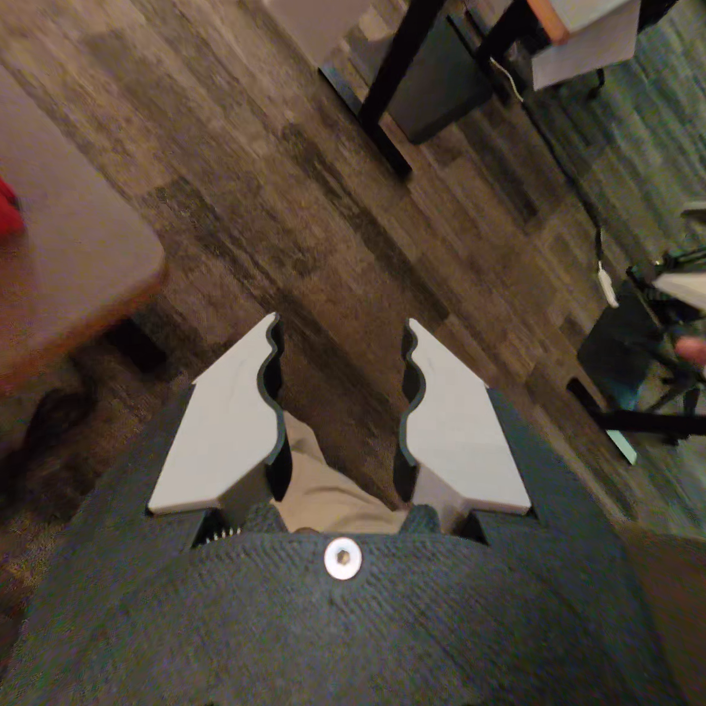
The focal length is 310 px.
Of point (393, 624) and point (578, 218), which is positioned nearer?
point (393, 624)

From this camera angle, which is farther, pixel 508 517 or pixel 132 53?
pixel 132 53

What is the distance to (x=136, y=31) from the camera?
1.02m

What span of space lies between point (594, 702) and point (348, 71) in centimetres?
185.4

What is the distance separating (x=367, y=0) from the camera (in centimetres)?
102.9

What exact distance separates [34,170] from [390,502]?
3.852ft

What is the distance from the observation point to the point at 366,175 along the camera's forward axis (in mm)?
1309

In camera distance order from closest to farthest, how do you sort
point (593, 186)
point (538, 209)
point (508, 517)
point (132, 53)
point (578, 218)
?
point (508, 517)
point (132, 53)
point (538, 209)
point (578, 218)
point (593, 186)

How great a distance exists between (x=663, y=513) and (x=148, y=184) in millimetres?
2881

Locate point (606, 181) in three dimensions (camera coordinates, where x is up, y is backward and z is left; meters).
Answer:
(1.179, -2.122, -1.740)

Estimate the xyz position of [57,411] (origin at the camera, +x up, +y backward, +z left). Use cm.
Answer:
(-15.1, -78.1, 76.1)

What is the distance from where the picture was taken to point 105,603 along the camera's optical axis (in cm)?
4.8

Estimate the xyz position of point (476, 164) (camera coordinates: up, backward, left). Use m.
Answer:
(0.990, -1.611, -0.646)

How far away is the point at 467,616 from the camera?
0.147ft

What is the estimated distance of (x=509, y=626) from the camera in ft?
0.14

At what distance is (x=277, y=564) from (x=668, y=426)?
1.96 meters

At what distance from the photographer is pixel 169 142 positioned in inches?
39.62

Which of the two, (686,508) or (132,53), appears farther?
(686,508)

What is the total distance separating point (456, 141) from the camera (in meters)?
1.58

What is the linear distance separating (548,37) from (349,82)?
82.2cm

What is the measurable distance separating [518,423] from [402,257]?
131.9cm

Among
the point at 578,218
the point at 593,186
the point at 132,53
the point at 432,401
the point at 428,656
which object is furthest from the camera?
the point at 593,186

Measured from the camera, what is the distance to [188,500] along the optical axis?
62 mm
